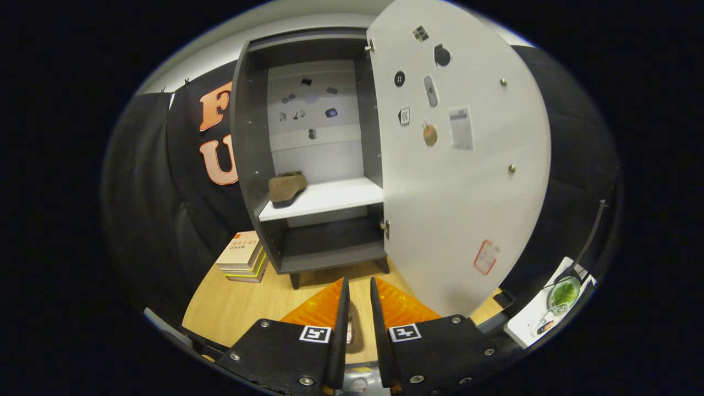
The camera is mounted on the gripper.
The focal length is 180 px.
Which is closest to the camera between the dark grey shoe cabinet located at (253, 165) and the point at (427, 152)?
(a) the dark grey shoe cabinet located at (253, 165)
(b) the point at (427, 152)
b
Distance between the dark grey shoe cabinet located at (253, 165) and the point at (245, 146) please
(a) 7cm
(b) 4cm
(c) 2cm
a
What depth would a depth sensor at the camera report for the point at (207, 159)?
(a) 101cm
(b) 66cm
b
Next, the distance between the point at (422, 167) and the point at (368, 102).
(a) 36cm
(b) 23cm
(c) 9cm
(d) 14cm
a
What's the z-distance of the point at (245, 146) from the camera?
(a) 74cm
(b) 34cm
(c) 346cm
(d) 160cm
b
Where along the depth axis is the point at (233, 242), counting from the camera?
(a) 169cm
(b) 58cm
(c) 99cm
(d) 288cm
b
